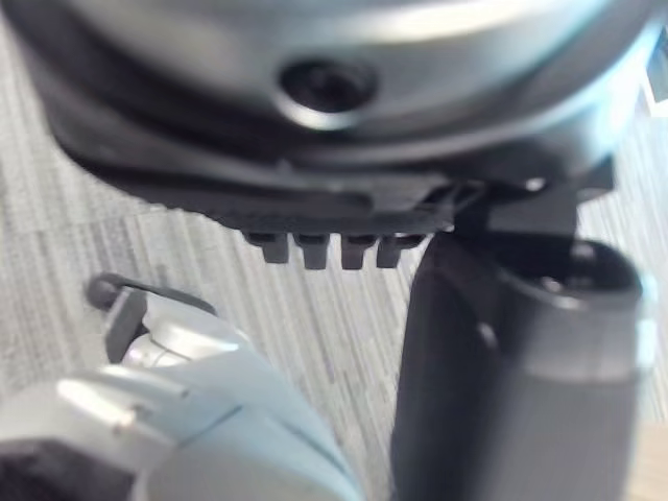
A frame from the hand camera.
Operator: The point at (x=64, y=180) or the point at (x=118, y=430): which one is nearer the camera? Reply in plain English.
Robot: The nearer one is the point at (x=118, y=430).
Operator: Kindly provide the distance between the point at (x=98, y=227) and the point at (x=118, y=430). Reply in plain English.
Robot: I get 51.0 cm.
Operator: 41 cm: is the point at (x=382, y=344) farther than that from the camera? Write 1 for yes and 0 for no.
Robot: 1
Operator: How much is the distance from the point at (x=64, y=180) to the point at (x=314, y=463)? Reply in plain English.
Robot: Roughly 57.3 cm in a straight line.
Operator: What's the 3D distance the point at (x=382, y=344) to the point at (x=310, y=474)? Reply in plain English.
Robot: Roughly 62.8 cm in a straight line.
